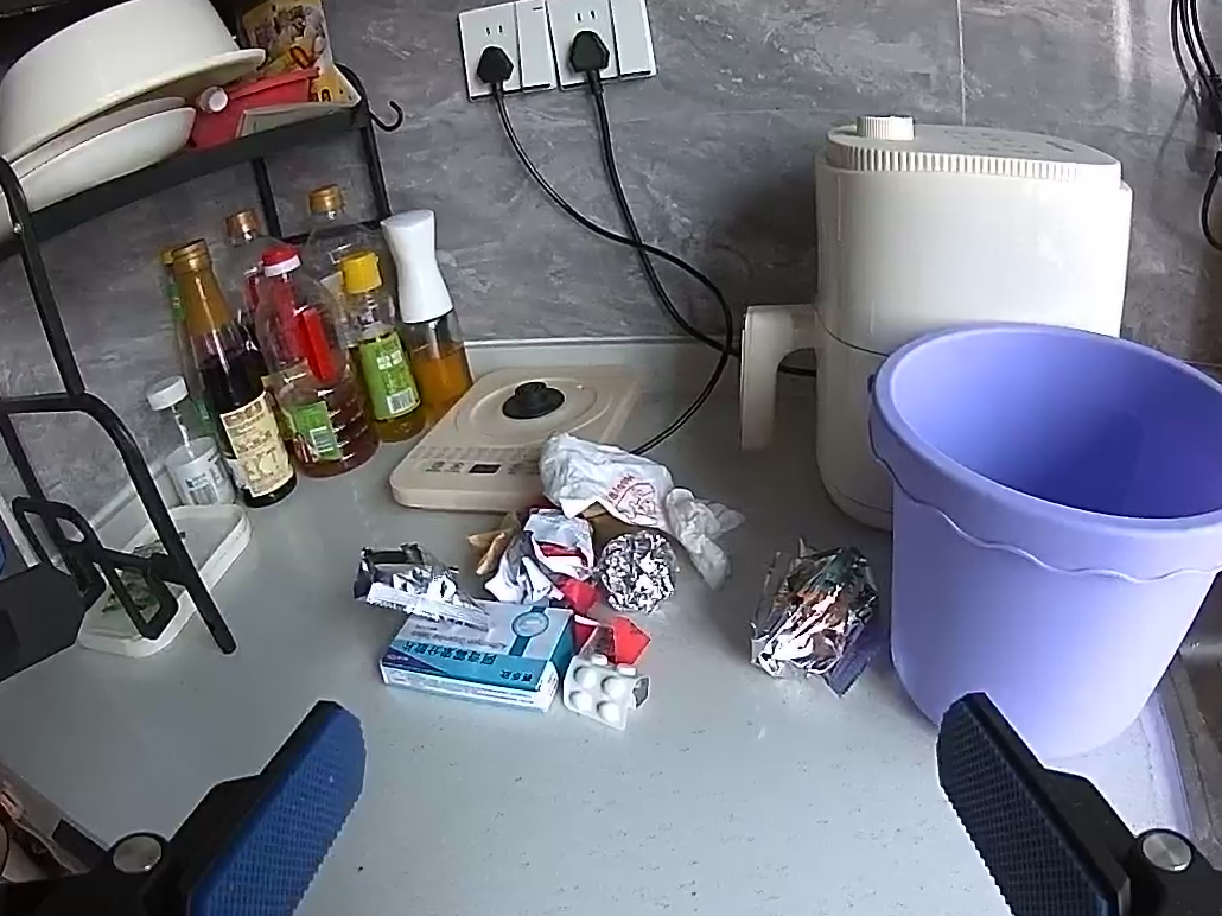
Operator: If this image were split down the middle into two tiles, which tile would lack the trash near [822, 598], right or left?
Robot: left
Operator: If the camera swivels sideways, in which direction, left or right, is the purple plastic bin near [1079, 485] lost before it is ever centred?
Robot: left
